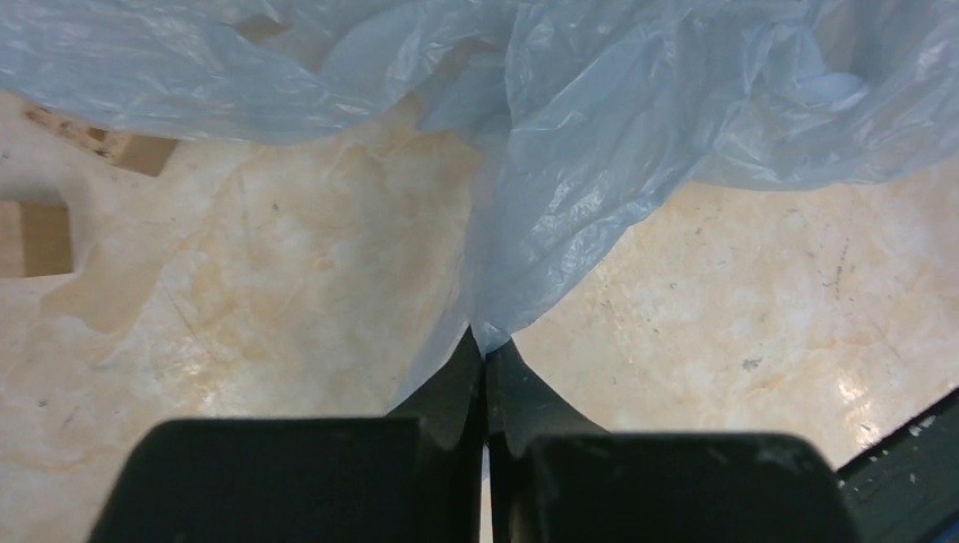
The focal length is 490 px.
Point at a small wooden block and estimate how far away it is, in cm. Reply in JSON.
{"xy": [34, 223], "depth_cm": 15.9}
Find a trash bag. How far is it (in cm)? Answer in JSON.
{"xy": [614, 96], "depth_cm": 16.9}
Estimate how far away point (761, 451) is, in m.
0.03
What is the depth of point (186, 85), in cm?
16.3
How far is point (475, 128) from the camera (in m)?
0.20
